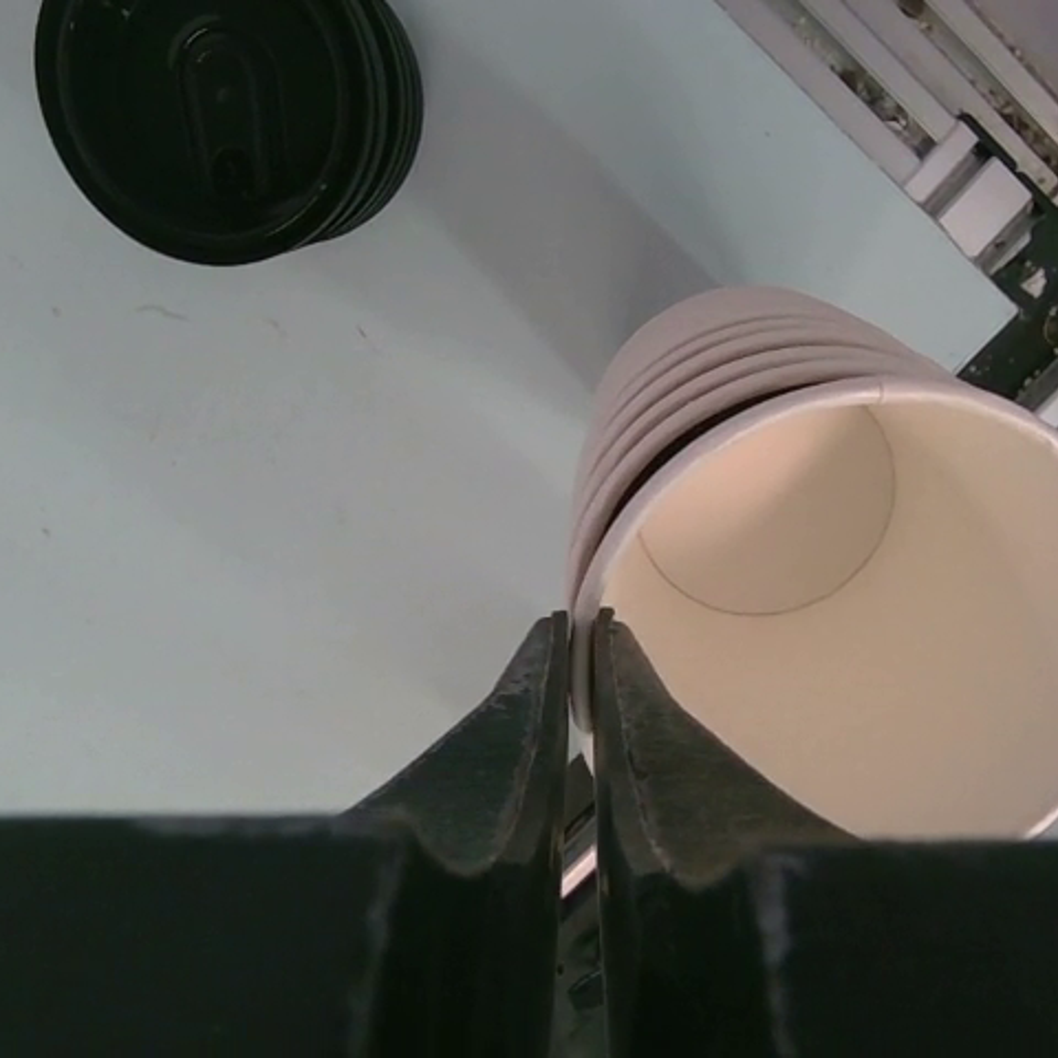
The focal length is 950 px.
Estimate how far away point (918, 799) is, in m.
0.171
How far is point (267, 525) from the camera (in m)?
0.369
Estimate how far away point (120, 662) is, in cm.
38.7
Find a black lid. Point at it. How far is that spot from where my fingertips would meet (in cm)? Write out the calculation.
Where the fingertips would meet: pixel (580, 638), depth ~ 14.9 cm
Black lid: pixel (208, 93), depth ~ 25.9 cm
Ahead = object depth - fingertip depth = 25.9 - 14.9 = 11.0 cm
Right of the fingertips ~ -10.3 cm
Down from the fingertips ~ -13.7 cm
Distance = sqrt(ahead**2 + right**2 + down**2) = sqrt(11.0**2 + (-10.3)**2 + (-13.7)**2) = 20.4 cm
